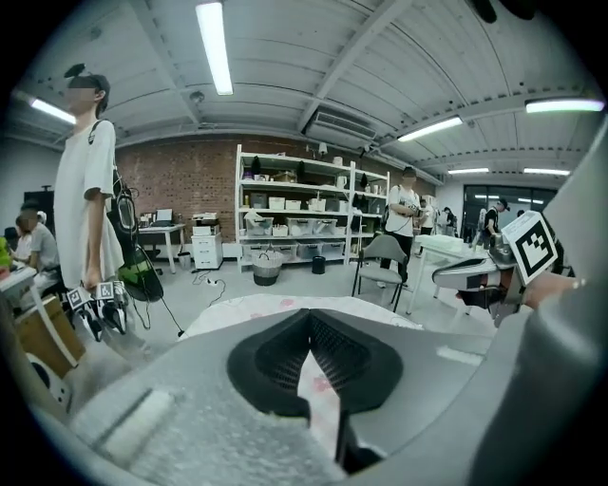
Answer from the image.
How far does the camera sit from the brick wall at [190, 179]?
218.7 cm
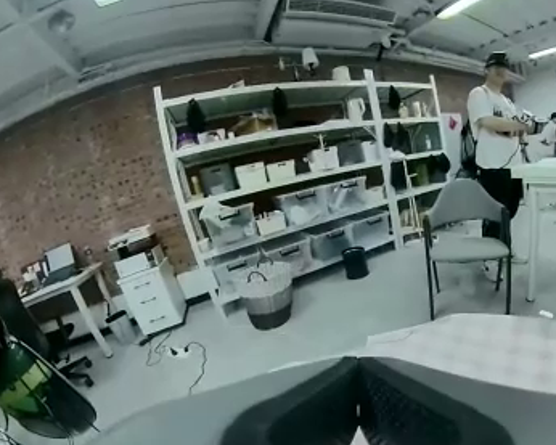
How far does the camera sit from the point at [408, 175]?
253.5 cm
